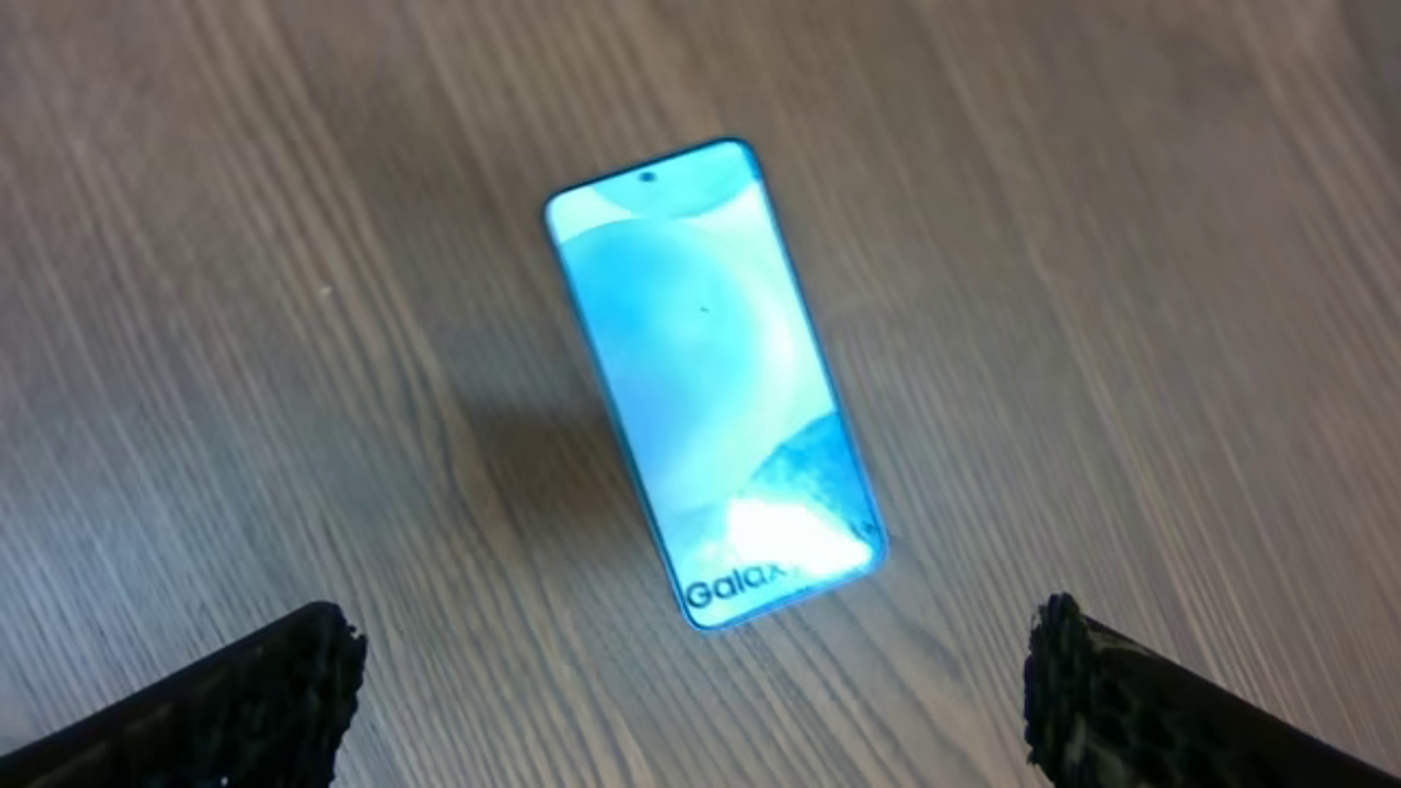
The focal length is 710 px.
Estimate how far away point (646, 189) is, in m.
0.25
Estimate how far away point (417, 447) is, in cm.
24.2
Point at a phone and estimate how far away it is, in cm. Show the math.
Location: (664, 230)
Edge pixels: (642, 165), (792, 599)
Span in pixels = √((792 − 642)² + (599 − 165)²) = 459 px
Actual span ≈ 16.1 cm
Depth = focal length × actual span / span in pixels = 710 × 16.1 / 459 = 24.9 cm
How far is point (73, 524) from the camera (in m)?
0.23
